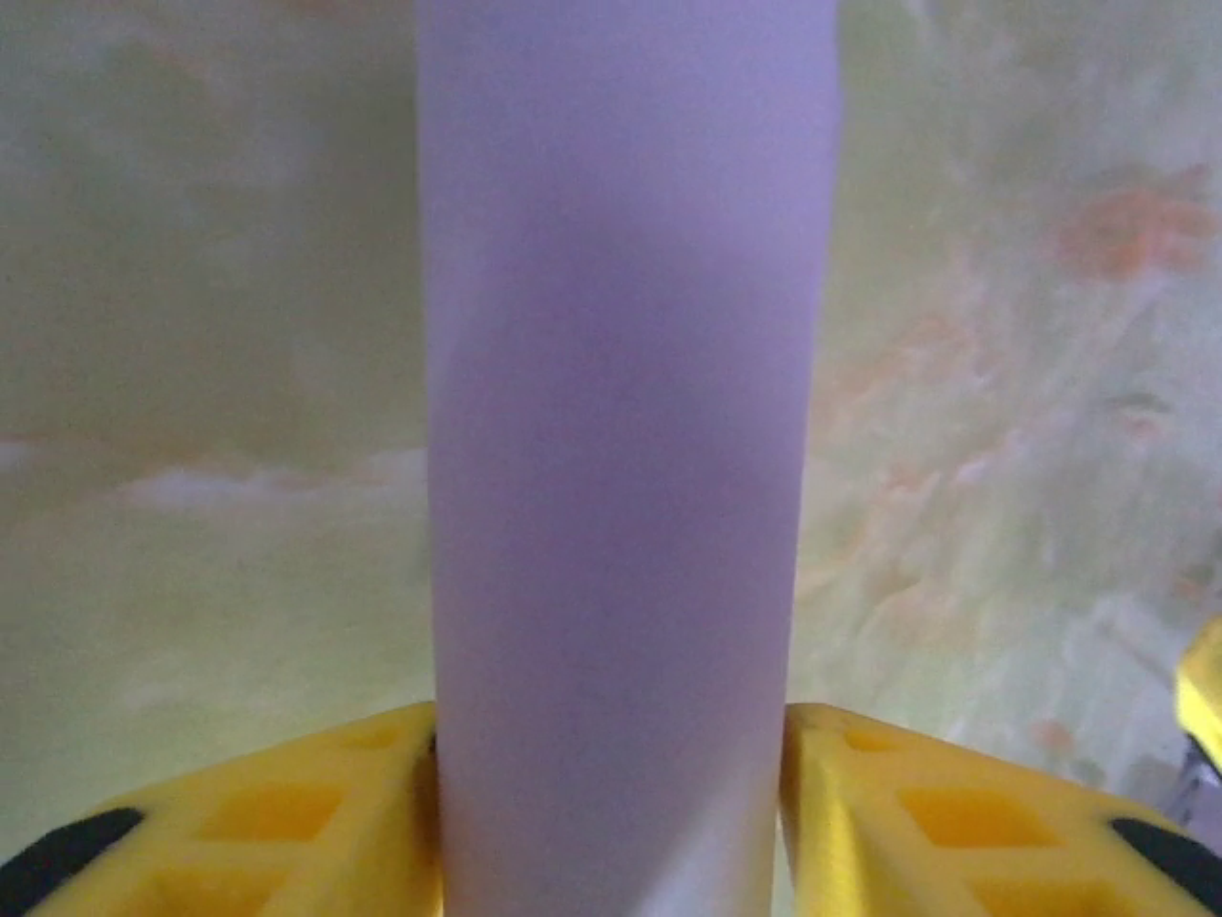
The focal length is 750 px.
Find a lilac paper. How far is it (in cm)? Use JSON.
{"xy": [631, 153], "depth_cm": 6.0}
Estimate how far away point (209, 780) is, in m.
0.070
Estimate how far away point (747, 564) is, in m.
0.073
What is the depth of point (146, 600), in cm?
7.9
